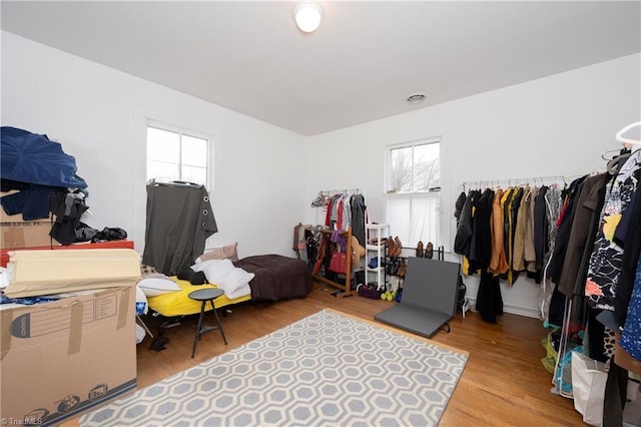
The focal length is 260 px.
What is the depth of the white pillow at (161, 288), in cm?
243.9
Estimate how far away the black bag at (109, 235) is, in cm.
253.1
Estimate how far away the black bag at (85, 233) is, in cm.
236.7
